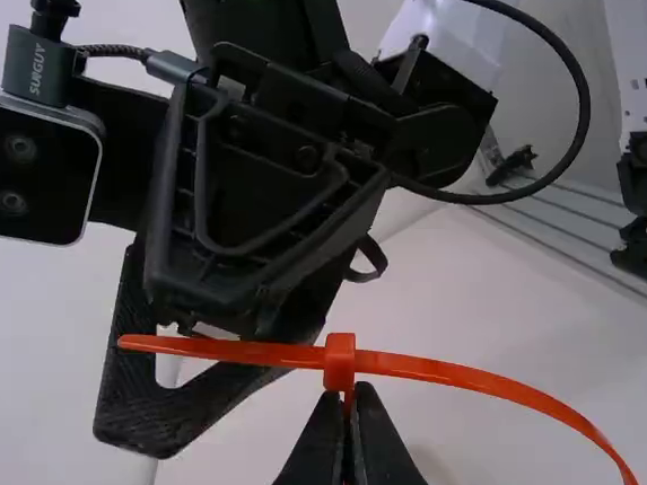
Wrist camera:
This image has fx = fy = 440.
From where this photo was taken, how far away is the spot at column 273, row 86? Give it in centimeters. Just the number.
14.4

From this vantage point, how far off is the spot at column 401, row 24? Give it in centimeters. Just the number.
25.3

Verify: the spot at column 427, row 308 has smaller depth from the camera than the spot at column 548, row 351. Return a boolean.
false

Quick one: the spot at column 1, row 459 or the spot at column 611, row 369, which is farther out from the camera?
spot at column 1, row 459

Estimate how far from the lens the spot at column 458, row 311 is. Give it in centimeters. Just the number.
61.3

how far the spot at column 611, row 369 from the spot at column 427, row 308
Give it in centimeters. Just the number.
27.6

